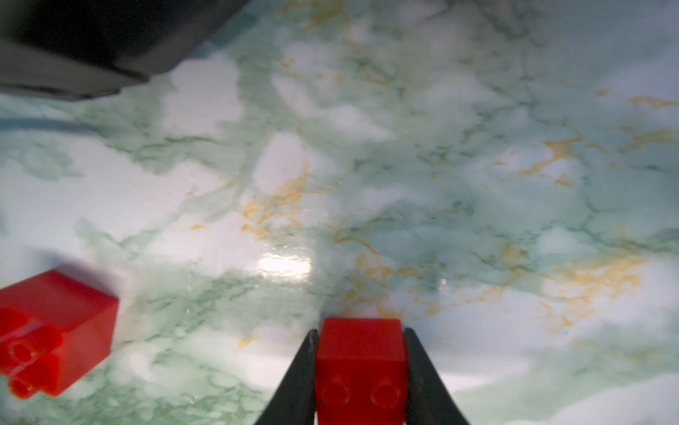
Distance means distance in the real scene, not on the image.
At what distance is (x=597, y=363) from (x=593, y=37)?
0.114 m

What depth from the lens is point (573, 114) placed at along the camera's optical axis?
7.8 cm

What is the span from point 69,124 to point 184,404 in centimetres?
12.2

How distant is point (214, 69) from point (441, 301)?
4.54 inches

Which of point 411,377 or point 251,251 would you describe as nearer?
point 411,377

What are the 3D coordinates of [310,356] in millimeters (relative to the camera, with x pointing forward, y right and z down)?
(77, -13, 45)

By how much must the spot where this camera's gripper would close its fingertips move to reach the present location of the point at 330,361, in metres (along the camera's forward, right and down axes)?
(-0.019, -0.007, -0.005)

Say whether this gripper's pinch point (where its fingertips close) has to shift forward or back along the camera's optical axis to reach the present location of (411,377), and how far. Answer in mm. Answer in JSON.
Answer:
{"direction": "back", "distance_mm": 22}

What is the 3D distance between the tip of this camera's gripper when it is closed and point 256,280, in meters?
0.045

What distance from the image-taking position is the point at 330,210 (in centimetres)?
9.0

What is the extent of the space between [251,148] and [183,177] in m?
0.029

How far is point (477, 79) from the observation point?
7.8cm

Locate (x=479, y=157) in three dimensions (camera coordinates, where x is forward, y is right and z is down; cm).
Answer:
(8.3, 4.5, -1.7)

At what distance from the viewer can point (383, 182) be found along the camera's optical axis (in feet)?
0.284

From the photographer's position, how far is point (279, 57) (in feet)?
0.261

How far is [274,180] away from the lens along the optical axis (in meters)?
0.088

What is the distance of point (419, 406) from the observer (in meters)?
0.066

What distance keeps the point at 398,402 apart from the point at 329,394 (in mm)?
22

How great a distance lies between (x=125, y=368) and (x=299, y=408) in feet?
0.350

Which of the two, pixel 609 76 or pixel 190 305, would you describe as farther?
pixel 190 305

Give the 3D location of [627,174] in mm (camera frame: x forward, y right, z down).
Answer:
(81, 95, -11)

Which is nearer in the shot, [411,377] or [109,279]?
[411,377]

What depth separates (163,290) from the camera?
10.1 cm

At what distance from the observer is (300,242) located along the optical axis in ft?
0.304

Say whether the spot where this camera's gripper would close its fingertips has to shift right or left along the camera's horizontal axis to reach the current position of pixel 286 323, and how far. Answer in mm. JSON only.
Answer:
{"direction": "left", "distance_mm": 27}
